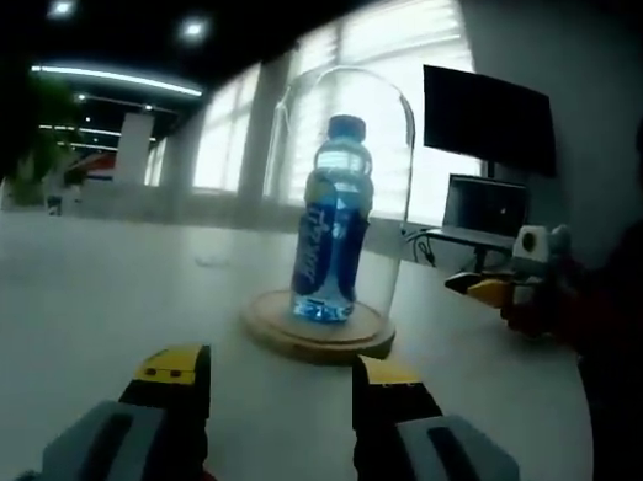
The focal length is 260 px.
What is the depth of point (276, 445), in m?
0.108
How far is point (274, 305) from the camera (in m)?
0.286
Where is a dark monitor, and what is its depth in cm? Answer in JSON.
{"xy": [489, 119], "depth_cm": 73.2}
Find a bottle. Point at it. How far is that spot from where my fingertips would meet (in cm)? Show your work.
Where the fingertips would meet: pixel (284, 341), depth: about 12.4 cm
Bottle: pixel (339, 191), depth: about 23.6 cm
Forward = object depth - fingertip depth = 23.6 - 12.4 = 11.2 cm
Right of the fingertips: about 4.8 cm
Down from the fingertips: about -9.7 cm
Straight-line distance = sqrt(forward^2 + right^2 + down^2) = sqrt(11.2^2 + 4.8^2 + (-9.7)^2) = 15.6 cm
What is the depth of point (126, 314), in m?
0.223
